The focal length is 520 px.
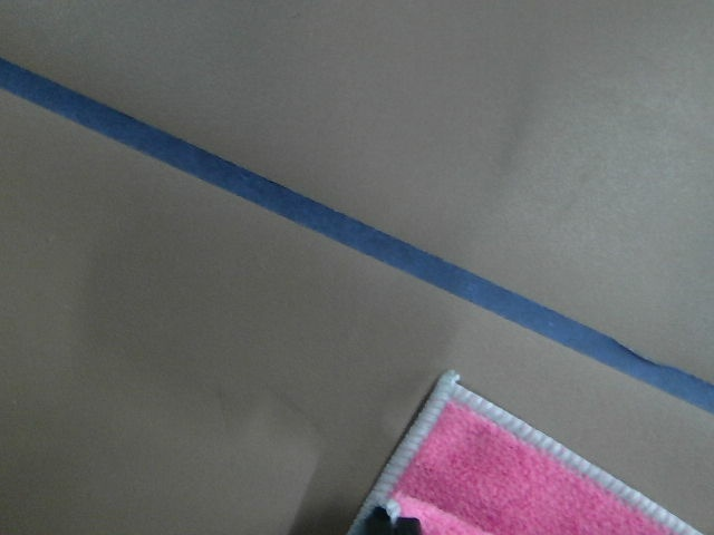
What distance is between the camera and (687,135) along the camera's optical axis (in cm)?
20.5

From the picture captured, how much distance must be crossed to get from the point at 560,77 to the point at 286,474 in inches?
7.14

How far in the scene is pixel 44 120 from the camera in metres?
0.183

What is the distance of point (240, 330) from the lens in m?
0.185

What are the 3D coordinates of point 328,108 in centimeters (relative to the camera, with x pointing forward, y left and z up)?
(19.3, 1.1, 6.0)

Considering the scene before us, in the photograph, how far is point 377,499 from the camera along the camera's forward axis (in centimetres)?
18.5

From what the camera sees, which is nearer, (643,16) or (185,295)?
(185,295)

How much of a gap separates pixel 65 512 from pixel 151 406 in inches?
1.77

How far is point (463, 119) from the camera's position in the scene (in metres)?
0.197

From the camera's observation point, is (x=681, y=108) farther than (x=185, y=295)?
Yes

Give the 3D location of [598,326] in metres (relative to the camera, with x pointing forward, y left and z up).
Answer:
(0.197, -0.091, -0.021)

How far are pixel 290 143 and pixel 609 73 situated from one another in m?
0.128

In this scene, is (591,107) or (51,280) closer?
(51,280)

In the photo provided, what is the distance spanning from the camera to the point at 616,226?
0.656ft

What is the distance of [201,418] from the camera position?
182 mm

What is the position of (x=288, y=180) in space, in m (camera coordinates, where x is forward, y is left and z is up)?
(0.190, 0.025, 0.033)

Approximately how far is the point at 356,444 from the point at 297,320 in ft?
0.161

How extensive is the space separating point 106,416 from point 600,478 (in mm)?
180

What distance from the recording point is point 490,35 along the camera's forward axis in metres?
0.200

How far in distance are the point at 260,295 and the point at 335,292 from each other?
0.027 metres

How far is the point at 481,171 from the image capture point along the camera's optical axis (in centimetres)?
19.6
